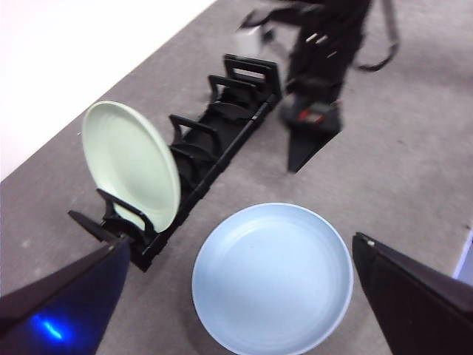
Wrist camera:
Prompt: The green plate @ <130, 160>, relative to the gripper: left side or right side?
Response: left

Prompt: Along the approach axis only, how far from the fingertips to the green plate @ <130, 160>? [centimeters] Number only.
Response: 35.9

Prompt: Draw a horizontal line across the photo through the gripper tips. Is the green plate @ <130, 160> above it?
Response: yes

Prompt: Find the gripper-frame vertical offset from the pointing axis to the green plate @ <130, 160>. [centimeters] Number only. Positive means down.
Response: 7.8

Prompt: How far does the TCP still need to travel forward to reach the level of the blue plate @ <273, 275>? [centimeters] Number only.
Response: 25.2

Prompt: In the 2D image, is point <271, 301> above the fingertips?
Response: no

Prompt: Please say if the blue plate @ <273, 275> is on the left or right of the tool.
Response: right

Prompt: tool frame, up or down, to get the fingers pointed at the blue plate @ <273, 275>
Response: down

